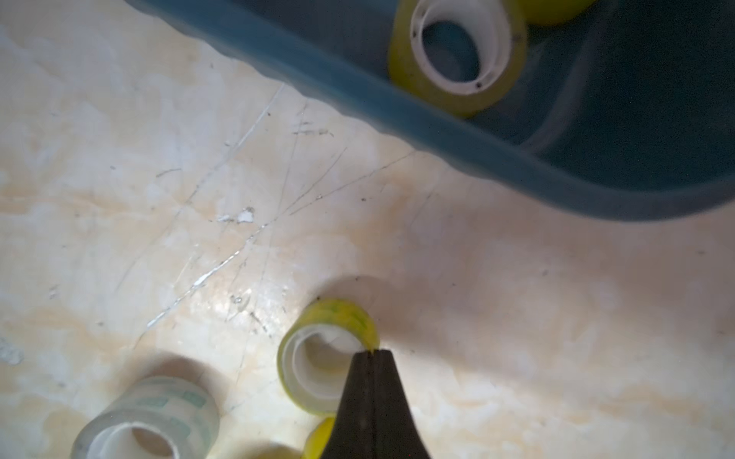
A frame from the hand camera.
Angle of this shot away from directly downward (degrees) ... 7
